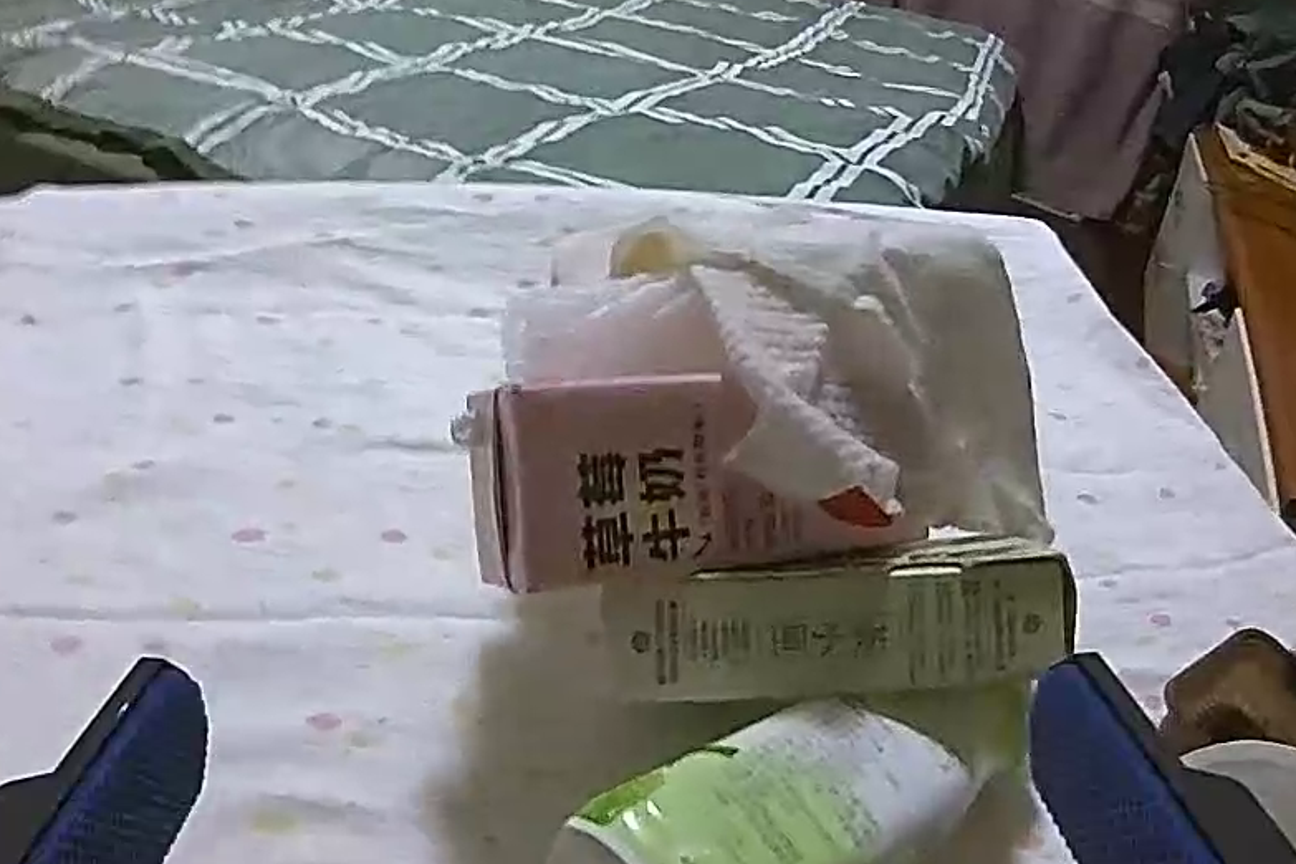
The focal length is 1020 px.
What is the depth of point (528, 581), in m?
0.230
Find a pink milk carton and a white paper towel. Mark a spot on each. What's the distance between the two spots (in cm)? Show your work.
Pink milk carton: pixel (616, 497), depth ≈ 23.4 cm
White paper towel: pixel (831, 340), depth ≈ 26.5 cm
Offset in the image plane ≈ 6.9 cm
Depth offset = 26.5 - 23.4 = 3.1 cm
Straight-line distance = √(offset in the image plane² + depth offset²) = √(6.9² + 3.1²) = 7.6 cm
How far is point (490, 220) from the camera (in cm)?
52.3
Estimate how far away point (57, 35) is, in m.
1.456
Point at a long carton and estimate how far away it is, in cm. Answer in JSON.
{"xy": [840, 629], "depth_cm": 23.5}
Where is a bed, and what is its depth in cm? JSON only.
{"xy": [417, 50], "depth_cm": 151.6}
